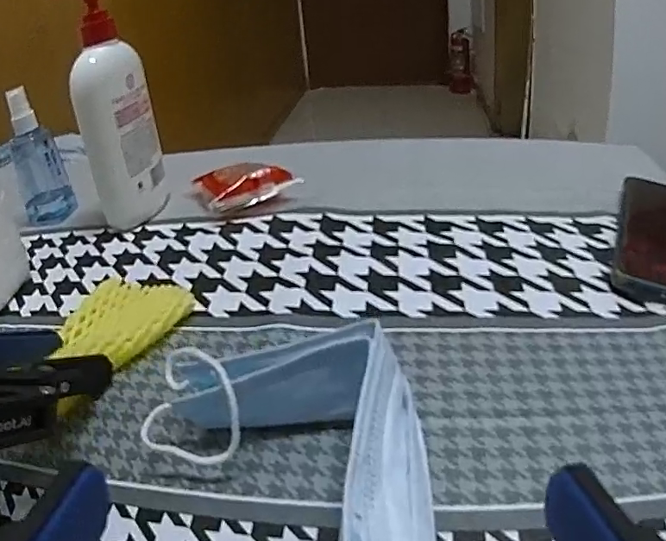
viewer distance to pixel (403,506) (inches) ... 6
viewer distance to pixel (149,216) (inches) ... 16
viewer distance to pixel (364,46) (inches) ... 142
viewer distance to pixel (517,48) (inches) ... 95
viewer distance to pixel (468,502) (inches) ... 7
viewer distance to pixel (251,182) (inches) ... 15
